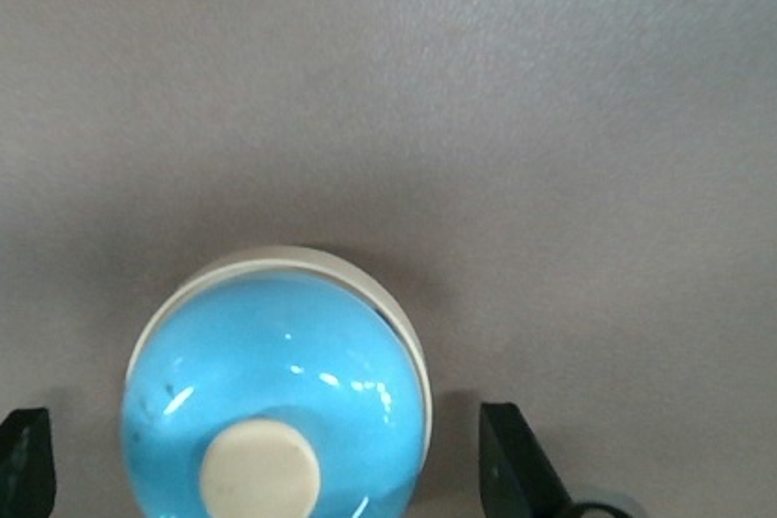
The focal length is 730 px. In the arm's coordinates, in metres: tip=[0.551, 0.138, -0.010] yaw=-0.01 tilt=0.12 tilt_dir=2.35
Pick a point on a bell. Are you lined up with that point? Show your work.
Bell: at (274, 441)
Spot straight below the gripper: (266, 419)
Gap right in the picture ≈ 0.007 m
Gap up in the picture ≈ 0.013 m (as if seen from straight overhead; perspective puts the point's pixel below the landing spot)
Picture right, in the arm's axes = (cos(yaw), sin(yaw)) = (cos(-0.01), sin(-0.01)) = (1.000, -0.010)
Picture up, in the arm's axes = (-sin(yaw), cos(yaw)) = (0.010, 1.000)
Move = gap right × picture right + gap up × picture up = 0.007 × (1.000, -0.010) + 0.013 × (0.010, 1.000) = (0.007, 0.013) m
Goal = tip + move = (0.551, 0.138) + (0.007, 0.013) = (0.558, 0.151) m
Distance to move = √(0.007² + 0.013²) = 0.015 m
Lined up (within 0.02 m)? 0.015 < 0.02, so yes
